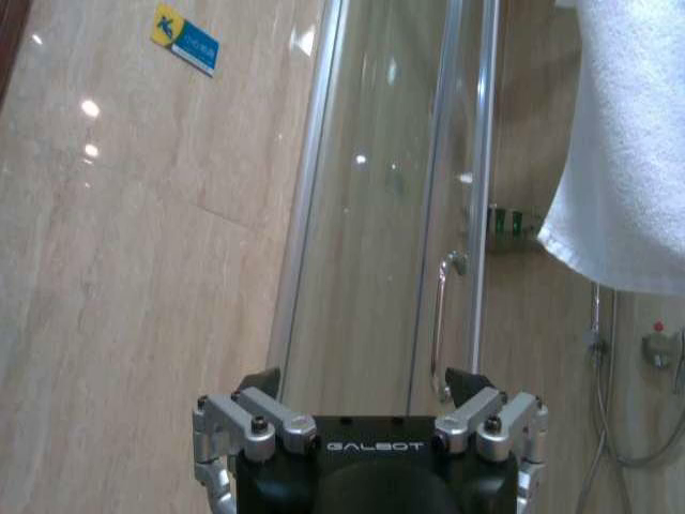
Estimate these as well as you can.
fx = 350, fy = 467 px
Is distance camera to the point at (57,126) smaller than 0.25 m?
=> no
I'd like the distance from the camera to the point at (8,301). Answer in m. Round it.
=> approx. 0.53 m
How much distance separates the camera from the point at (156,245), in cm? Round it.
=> approx. 66 cm
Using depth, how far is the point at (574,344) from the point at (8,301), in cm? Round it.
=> approx. 138 cm
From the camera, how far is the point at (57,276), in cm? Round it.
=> approx. 57 cm
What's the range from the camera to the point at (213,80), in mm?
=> approx. 738 mm
